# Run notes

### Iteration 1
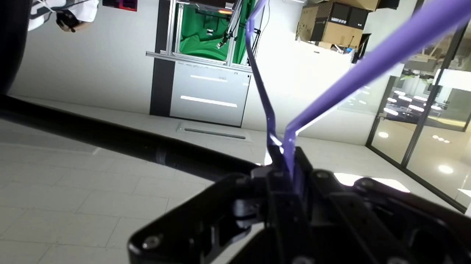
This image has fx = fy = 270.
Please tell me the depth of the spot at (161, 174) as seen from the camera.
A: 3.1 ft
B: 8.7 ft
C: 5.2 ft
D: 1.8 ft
B: 8.7 ft
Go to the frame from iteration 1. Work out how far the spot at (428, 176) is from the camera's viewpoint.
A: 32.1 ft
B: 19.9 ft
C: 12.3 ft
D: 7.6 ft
C: 12.3 ft
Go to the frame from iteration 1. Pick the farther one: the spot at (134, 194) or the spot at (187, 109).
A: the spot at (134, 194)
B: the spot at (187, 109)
B: the spot at (187, 109)

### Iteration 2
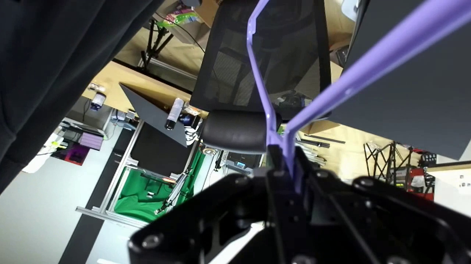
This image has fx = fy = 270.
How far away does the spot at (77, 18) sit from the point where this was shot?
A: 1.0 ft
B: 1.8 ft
A: 1.0 ft
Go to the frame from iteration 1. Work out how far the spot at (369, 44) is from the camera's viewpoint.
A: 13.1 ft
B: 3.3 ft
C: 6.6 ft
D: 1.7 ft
A: 13.1 ft
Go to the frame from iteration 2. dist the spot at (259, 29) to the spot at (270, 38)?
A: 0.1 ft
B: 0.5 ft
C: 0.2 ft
C: 0.2 ft

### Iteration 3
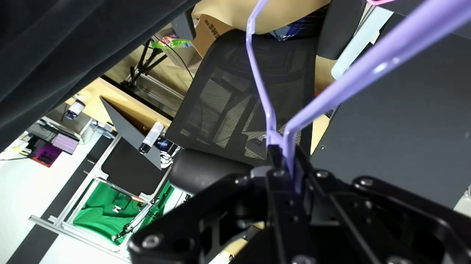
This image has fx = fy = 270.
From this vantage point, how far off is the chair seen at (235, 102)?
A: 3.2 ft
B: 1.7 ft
A: 3.2 ft

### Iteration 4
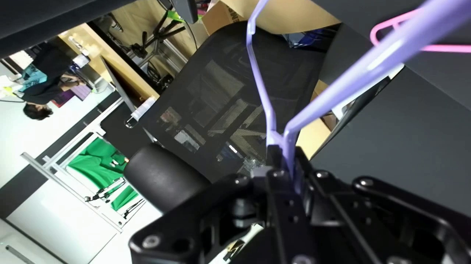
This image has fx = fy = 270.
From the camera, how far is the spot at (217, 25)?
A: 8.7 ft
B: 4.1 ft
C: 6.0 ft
B: 4.1 ft
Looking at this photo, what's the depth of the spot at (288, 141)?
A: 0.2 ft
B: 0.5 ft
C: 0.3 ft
B: 0.5 ft
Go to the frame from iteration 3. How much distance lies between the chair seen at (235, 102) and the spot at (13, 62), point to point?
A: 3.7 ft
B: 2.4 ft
B: 2.4 ft
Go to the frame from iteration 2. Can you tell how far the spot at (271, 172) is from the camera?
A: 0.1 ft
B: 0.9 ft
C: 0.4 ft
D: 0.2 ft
C: 0.4 ft
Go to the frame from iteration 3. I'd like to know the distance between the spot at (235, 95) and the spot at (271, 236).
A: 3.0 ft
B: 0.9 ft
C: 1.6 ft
A: 3.0 ft
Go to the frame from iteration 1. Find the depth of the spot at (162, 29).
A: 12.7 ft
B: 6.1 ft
A: 12.7 ft
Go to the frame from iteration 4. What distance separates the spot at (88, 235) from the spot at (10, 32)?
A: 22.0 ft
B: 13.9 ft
B: 13.9 ft
